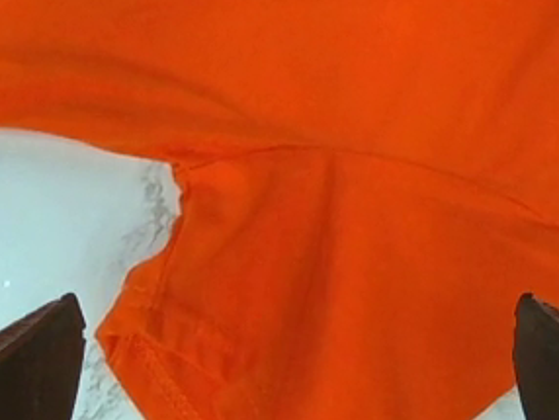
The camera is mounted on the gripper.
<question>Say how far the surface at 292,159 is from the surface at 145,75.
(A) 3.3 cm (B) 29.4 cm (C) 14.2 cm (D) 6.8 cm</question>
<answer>(D) 6.8 cm</answer>
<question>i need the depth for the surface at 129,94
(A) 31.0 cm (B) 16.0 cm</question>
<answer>(A) 31.0 cm</answer>
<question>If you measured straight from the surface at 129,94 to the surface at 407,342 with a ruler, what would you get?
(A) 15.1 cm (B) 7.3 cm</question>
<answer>(A) 15.1 cm</answer>
